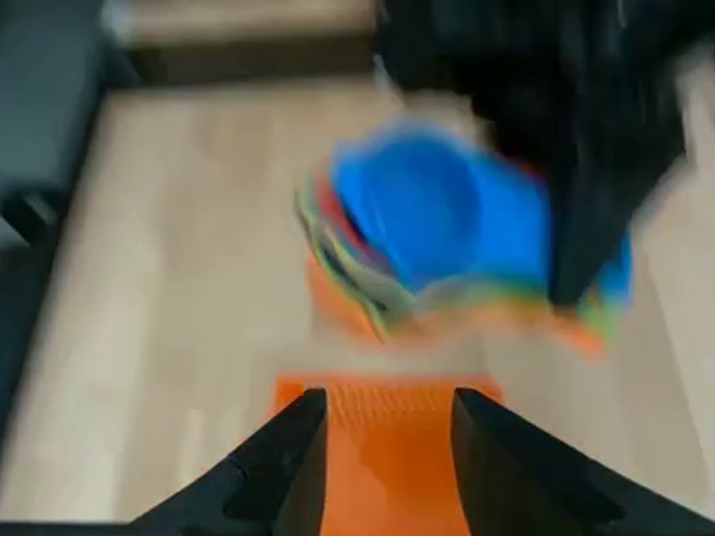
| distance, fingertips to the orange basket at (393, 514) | 30 cm |
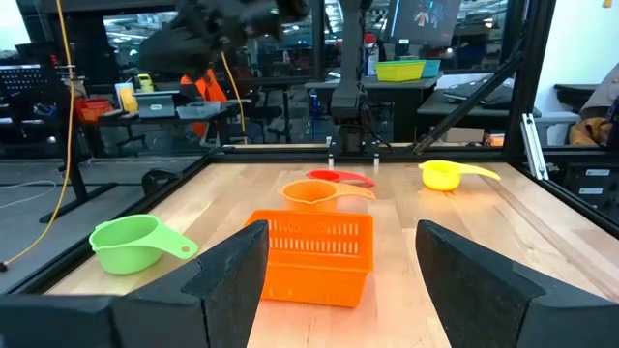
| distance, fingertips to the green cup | 36 cm |
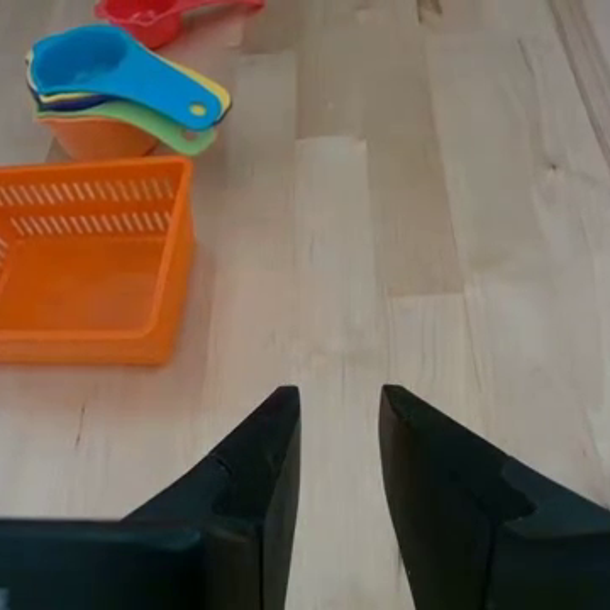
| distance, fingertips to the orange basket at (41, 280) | 29 cm |
